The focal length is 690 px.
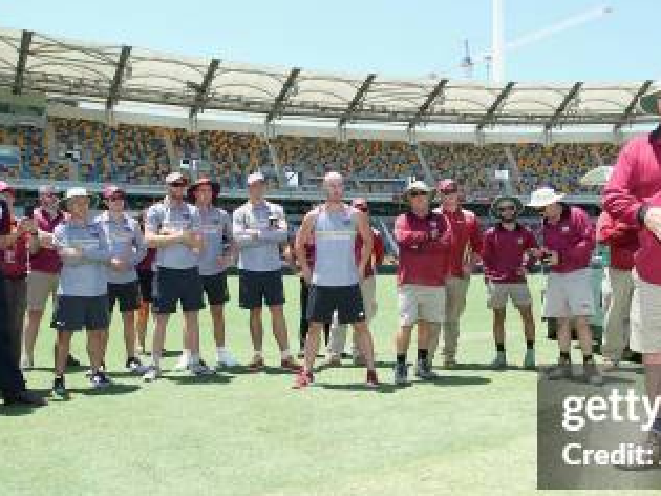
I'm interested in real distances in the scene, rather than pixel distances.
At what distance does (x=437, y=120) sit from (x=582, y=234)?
41.2 metres

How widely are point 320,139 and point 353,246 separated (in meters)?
42.2

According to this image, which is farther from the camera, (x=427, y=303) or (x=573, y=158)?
(x=573, y=158)

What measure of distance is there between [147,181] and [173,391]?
1509 inches

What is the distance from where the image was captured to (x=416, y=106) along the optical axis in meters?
45.7

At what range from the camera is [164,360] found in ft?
30.9

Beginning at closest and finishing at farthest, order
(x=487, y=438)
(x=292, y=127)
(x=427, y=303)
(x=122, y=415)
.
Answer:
(x=487, y=438)
(x=122, y=415)
(x=427, y=303)
(x=292, y=127)

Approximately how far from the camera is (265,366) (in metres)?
8.39

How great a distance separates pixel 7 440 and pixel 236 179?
4069cm

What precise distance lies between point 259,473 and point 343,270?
138 inches

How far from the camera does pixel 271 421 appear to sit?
212 inches

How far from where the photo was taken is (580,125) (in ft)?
159

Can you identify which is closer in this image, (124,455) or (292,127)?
(124,455)

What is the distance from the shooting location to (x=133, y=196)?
142ft

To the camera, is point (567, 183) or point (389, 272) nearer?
point (389, 272)

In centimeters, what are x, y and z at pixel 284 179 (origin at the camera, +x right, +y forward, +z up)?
(-289, 4672, 446)

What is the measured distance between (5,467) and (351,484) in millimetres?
2217

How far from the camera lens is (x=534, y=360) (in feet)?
25.8

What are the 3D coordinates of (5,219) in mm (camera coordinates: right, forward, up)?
(-2963, 6835, 242)

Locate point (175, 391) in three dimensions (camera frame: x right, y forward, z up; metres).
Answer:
(-1.49, 6.86, -1.41)

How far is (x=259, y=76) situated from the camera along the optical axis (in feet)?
134

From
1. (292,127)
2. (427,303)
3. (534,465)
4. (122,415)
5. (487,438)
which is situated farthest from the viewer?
(292,127)

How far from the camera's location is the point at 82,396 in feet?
22.5
